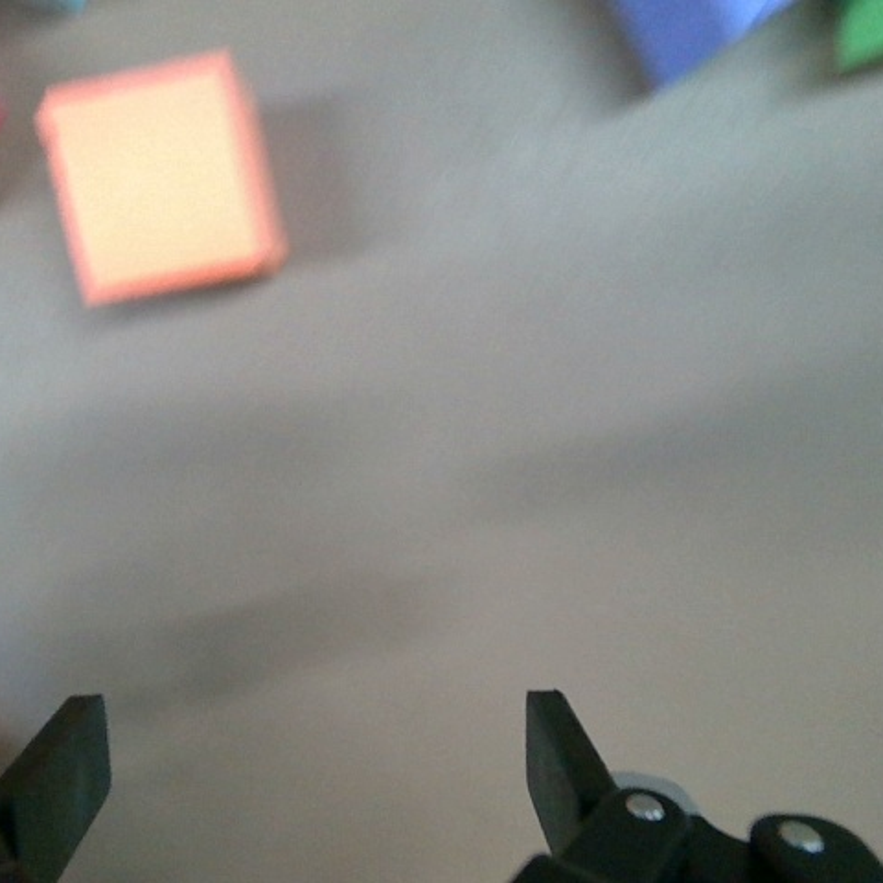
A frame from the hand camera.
Query: left/right distance from the fingertips to the orange block at pixel (155, 148)
Measure in centimetres. No need to be exact.
Result: left 5 centimetres
Query: How far away along the pointing direction is the green block at pixel (880, 28) from the gripper fingertips (centimetres)? No need to be exact.
Result: 10 centimetres
Query: Robot: what's my move to the purple block at pixel (676, 35) in my own frame, on all axes (centimetres)? No need to be exact.
Result: right 12 centimetres, up 19 centimetres, forward 10 centimetres
Query: Is the green block at pixel (880, 28) located at the right of the gripper, in this picture? Return a boolean.
Result: true
Query: How deep is the orange block at pixel (155, 148) relative to the fingertips, in the gripper's pointing direction (centimetres)? No need to be exact.
Result: 7 centimetres
